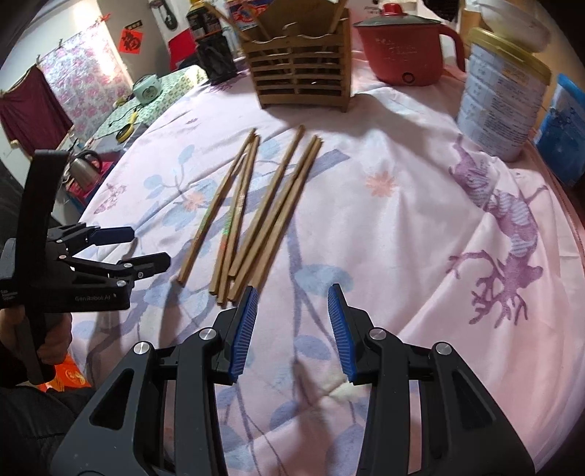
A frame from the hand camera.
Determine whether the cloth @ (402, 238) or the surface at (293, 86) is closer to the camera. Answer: the cloth @ (402, 238)
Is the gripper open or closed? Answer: It is open.
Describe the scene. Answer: Several thin wooden sticks lie side by side on a table covered with a pale floral cloth, with a brown basket, a red lidded pot and some containers toward the back. Black gripper fingers reach in from the bottom edge, and another black gripper device held by a hand is on the left.
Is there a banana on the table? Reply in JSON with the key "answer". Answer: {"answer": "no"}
